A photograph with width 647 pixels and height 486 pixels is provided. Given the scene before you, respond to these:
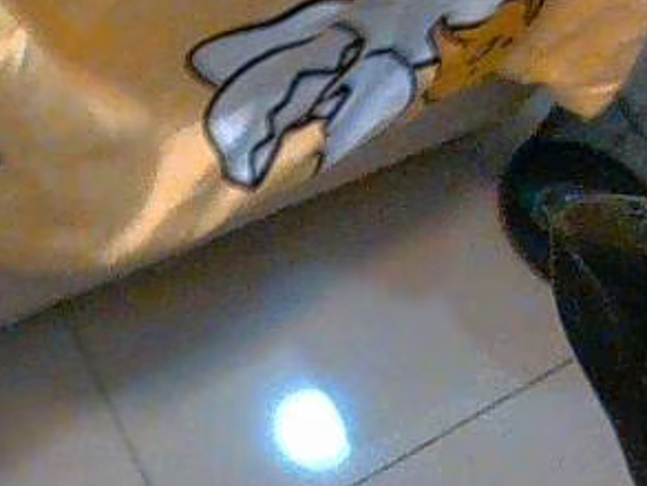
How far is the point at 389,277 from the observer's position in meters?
0.917

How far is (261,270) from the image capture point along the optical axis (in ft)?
2.899

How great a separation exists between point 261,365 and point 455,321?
0.658ft

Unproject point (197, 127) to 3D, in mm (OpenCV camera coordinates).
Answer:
(-79, -71, 548)

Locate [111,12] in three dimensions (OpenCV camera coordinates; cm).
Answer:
(-10.7, -11.6, 43.8)

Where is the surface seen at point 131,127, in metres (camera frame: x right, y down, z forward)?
(-0.108, -0.064, 0.493)

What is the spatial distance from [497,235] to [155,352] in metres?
0.374

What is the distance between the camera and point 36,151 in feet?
1.338

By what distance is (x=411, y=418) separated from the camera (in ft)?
2.857

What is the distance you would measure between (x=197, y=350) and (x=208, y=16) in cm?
42.2

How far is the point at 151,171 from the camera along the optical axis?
530mm

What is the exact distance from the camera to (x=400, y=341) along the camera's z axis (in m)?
0.897

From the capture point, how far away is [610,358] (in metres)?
0.099

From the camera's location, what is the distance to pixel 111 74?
47.4 centimetres

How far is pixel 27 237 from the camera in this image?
45.4cm

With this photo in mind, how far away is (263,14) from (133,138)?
0.103m
